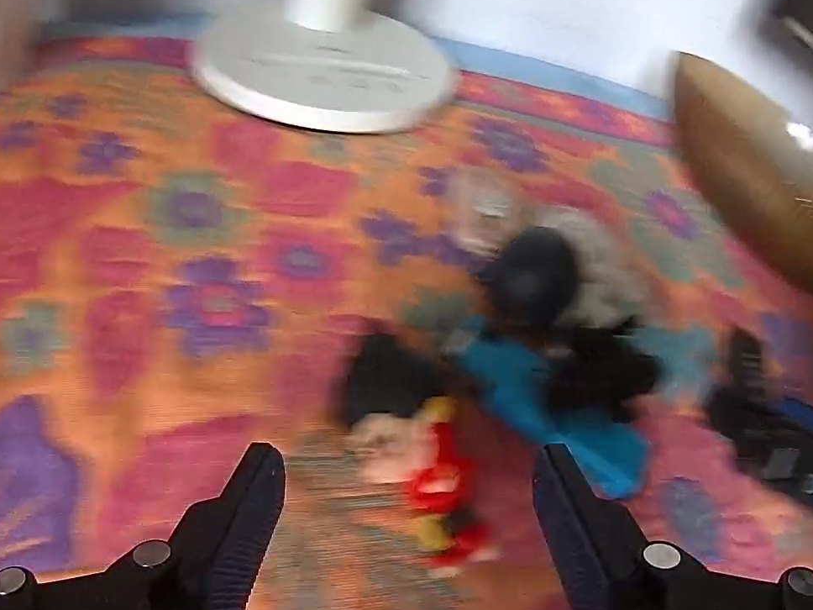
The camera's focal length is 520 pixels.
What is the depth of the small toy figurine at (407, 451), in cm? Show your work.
True size ≈ 2.9 cm
Endpoints: (359, 464), (453, 440)
Size in the image = √((453 - 359)² + (464 - 440)²) = 97 px
Distance from the camera = focal length × true size / size in the image = 520 × 2.9 / 97 = 15.5 cm
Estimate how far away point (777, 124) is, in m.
0.382
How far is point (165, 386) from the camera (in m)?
0.143
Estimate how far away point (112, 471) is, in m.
0.122
